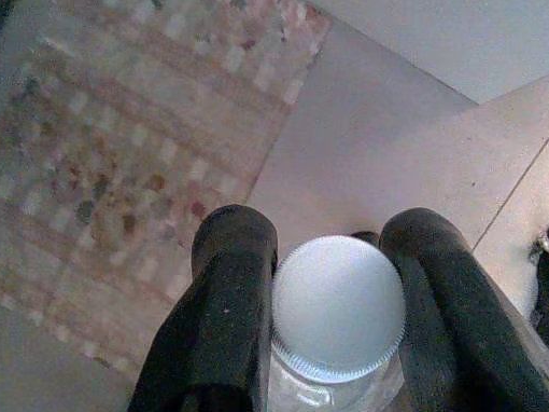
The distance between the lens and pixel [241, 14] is 61 cm.
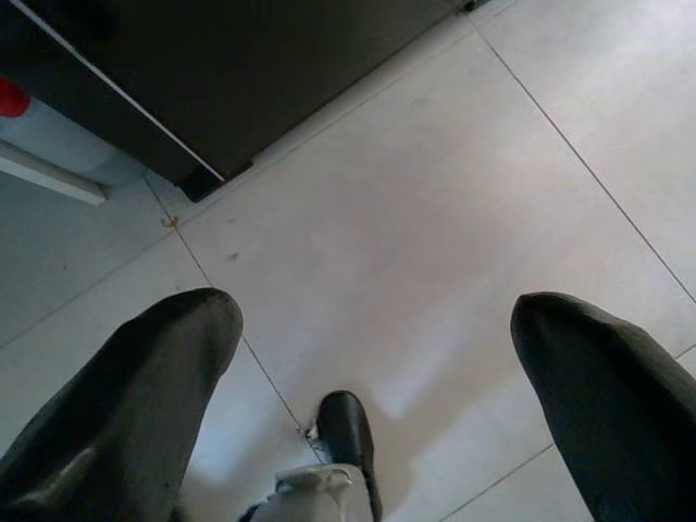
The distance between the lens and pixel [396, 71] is 70 cm.
